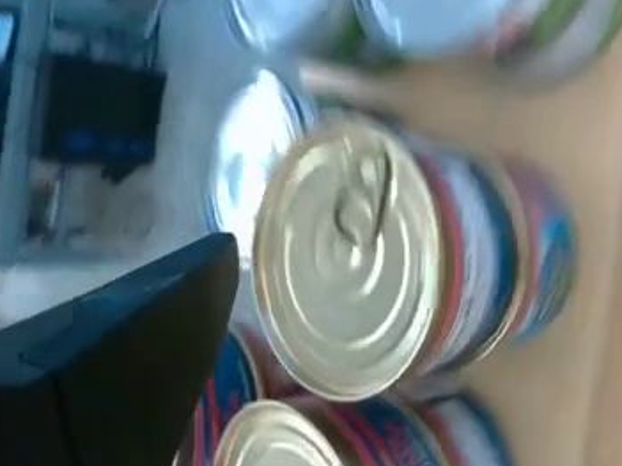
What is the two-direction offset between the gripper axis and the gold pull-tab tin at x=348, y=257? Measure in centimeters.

Move the gripper 2.3 centimeters to the left and 3.2 centimeters down.

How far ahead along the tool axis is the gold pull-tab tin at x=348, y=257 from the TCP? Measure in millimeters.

The gold pull-tab tin at x=348, y=257 is 60 millimeters ahead.

